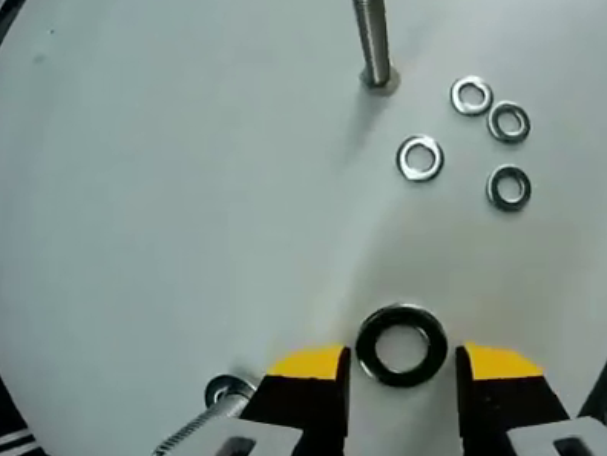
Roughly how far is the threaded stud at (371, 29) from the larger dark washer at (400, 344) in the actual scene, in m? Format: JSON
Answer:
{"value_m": 0.119}
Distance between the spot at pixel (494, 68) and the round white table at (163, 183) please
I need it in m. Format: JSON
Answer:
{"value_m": 0.175}
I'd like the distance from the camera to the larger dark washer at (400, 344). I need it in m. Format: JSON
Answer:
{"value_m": 0.122}
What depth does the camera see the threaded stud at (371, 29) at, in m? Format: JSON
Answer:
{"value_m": 0.091}
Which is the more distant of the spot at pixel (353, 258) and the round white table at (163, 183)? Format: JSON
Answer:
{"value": "round white table at (163, 183)"}
